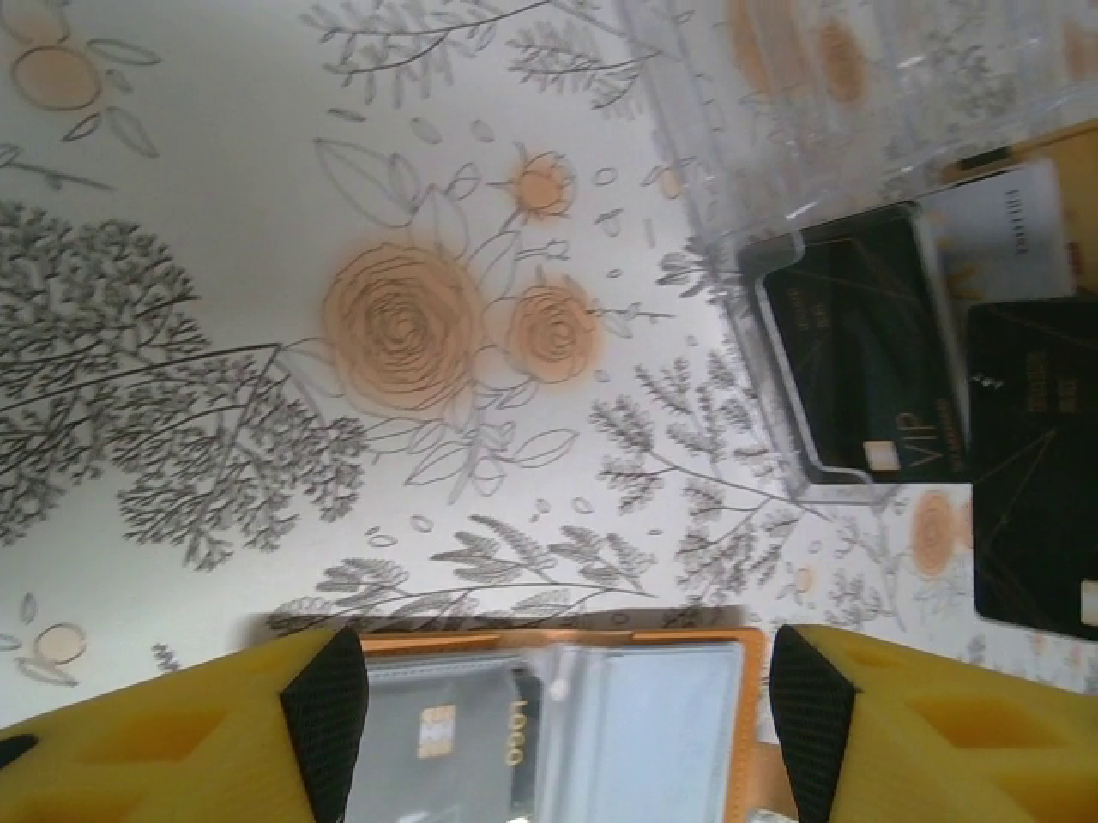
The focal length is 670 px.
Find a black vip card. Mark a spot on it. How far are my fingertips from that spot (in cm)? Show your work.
Where the fingertips would meet: pixel (567, 657), depth ≈ 9.4 cm
Black vip card: pixel (1031, 350), depth ≈ 17.1 cm
Forward = object depth - fingertip depth = 17.1 - 9.4 = 7.7 cm
Right of the fingertips ≈ 12.2 cm
Down from the fingertips ≈ -5.0 cm
Total distance = sqrt(forward^2 + right^2 + down^2) = sqrt(7.7^2 + 12.2^2 + (-5.0)^2) = 15.3 cm
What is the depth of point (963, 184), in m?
0.184
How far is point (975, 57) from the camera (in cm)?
31.6
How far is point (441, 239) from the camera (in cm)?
16.2
